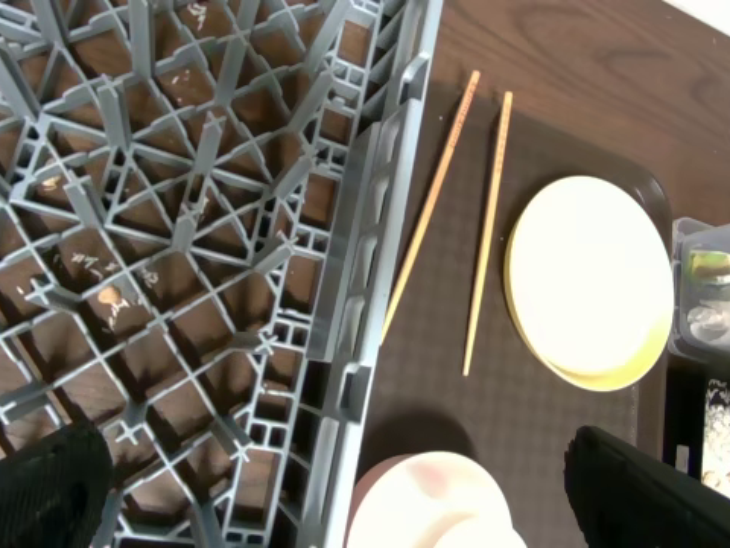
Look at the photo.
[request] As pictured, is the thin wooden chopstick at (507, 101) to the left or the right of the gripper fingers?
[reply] Right.
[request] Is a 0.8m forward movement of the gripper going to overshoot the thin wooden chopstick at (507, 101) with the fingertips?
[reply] Yes.
